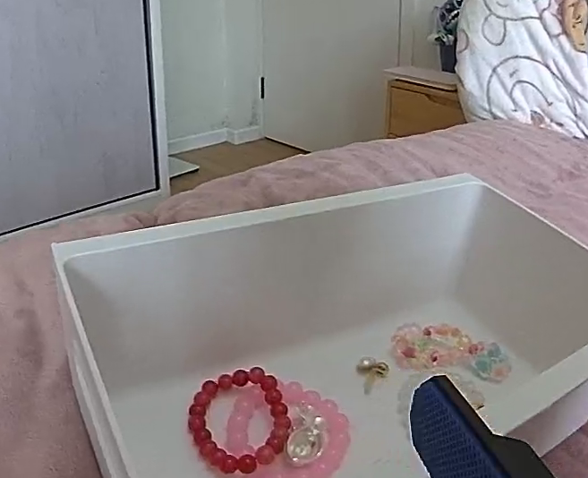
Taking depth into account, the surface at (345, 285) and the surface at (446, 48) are 164cm apart.
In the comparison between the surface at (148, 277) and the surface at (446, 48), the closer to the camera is the surface at (148, 277).
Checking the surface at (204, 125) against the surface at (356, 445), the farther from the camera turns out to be the surface at (204, 125).
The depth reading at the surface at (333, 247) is 35cm.
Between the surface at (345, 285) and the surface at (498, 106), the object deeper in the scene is the surface at (498, 106).
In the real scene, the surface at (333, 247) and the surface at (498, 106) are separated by 84cm, point to point.
